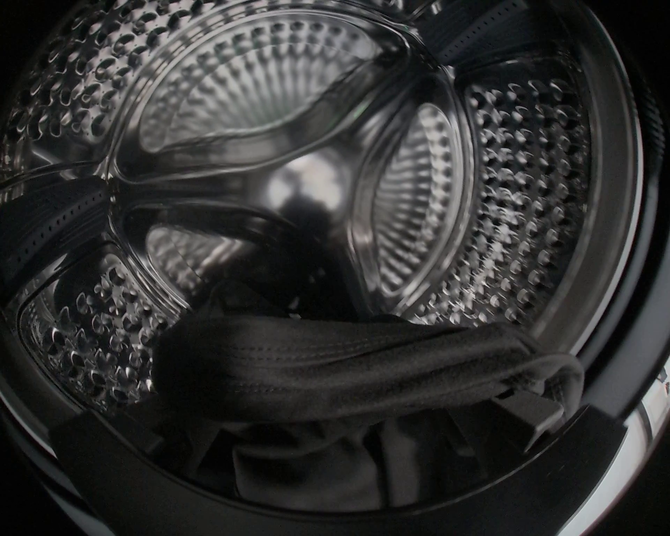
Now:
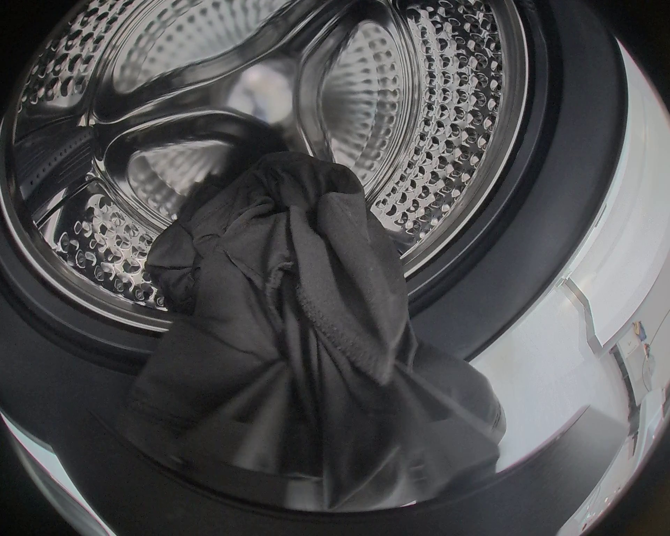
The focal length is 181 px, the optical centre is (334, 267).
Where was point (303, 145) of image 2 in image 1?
[347, 258]
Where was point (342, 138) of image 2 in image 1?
[390, 246]
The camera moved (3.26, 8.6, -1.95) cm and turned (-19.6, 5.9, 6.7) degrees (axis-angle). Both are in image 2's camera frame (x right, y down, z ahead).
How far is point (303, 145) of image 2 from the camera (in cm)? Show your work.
Match in image 1: (347, 258)
Lens distortion: too large to triangulate
Depth by eye: about 22.3 cm
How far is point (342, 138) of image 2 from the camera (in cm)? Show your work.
Match in image 1: (390, 246)
Lens distortion: too large to triangulate
Depth by eye: about 25.1 cm
